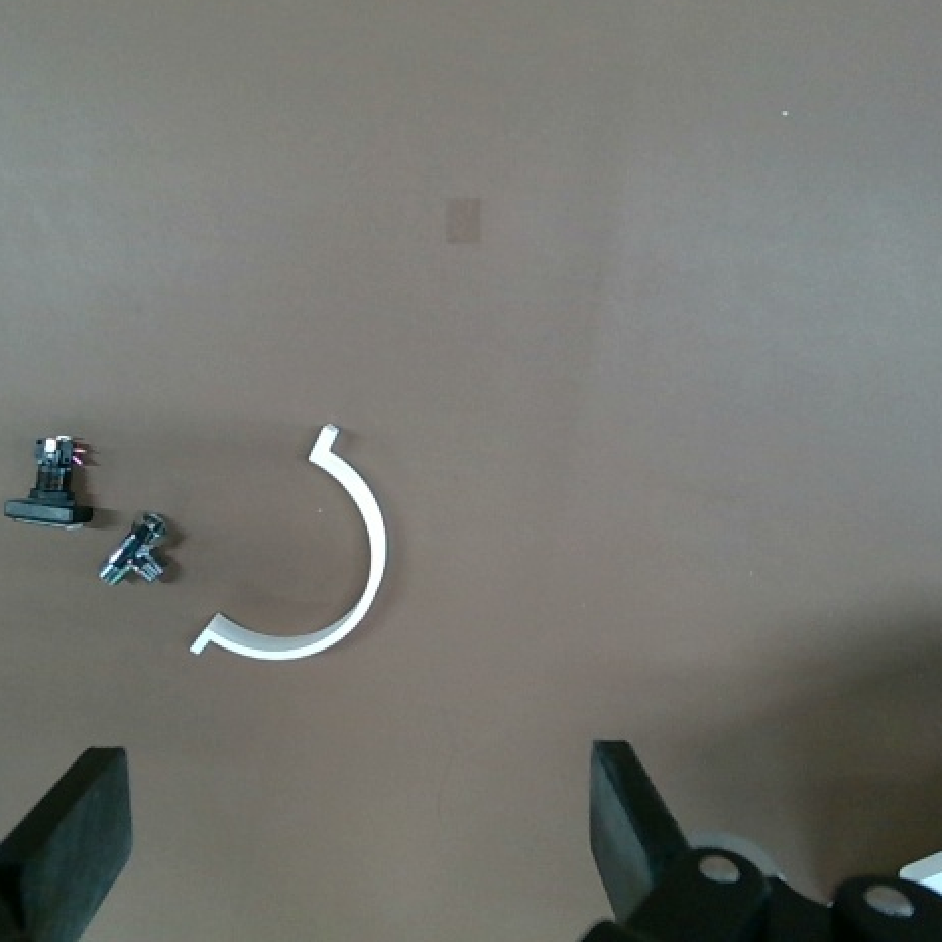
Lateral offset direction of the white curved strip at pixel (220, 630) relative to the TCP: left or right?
left

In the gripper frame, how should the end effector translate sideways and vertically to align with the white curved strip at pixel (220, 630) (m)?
left 0.131 / down 0.092

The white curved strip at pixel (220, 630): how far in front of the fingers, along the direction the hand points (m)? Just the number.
0.397

